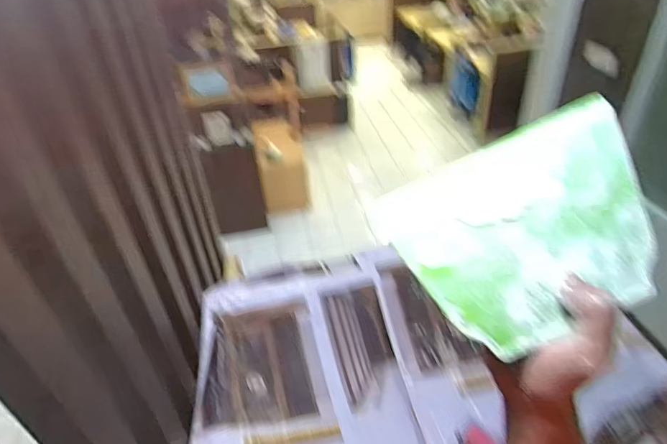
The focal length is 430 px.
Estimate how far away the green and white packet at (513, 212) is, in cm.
29.3
